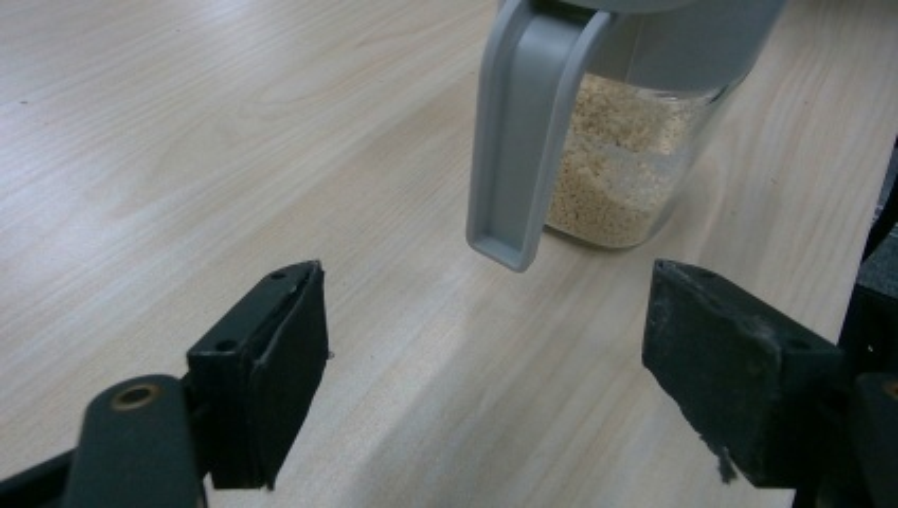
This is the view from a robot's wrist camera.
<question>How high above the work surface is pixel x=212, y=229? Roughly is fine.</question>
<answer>approx. 0 millimetres</answer>
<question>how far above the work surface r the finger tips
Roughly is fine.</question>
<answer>approx. 42 millimetres</answer>
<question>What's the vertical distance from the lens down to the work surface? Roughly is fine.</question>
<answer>approx. 136 millimetres</answer>
